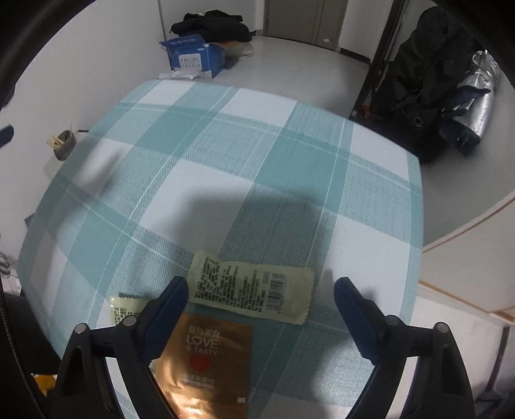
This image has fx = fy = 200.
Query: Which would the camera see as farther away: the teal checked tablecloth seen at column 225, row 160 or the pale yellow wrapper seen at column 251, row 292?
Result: The teal checked tablecloth.
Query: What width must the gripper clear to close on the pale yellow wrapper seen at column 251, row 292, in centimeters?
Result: 3.4 centimeters.
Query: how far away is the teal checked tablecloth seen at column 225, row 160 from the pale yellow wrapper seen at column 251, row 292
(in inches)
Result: 4.3 inches.
